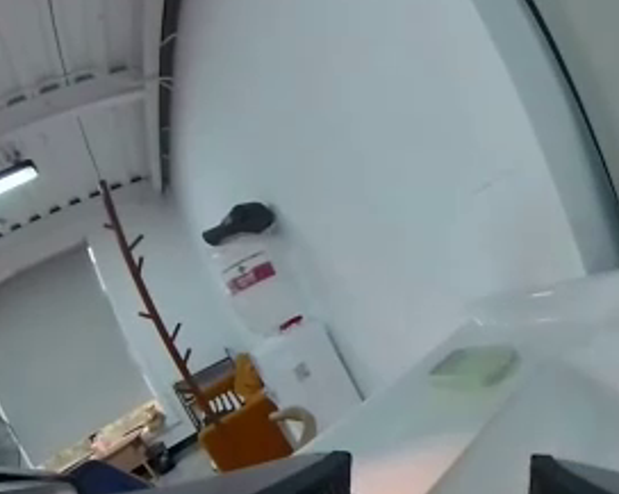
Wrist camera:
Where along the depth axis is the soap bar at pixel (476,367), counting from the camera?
0.415 m
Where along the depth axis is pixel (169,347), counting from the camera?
1.379 m
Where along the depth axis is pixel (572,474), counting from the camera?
0.051 m
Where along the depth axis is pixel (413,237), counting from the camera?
0.723 m
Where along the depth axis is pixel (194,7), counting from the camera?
1.626 m
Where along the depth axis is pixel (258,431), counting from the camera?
1.776 m
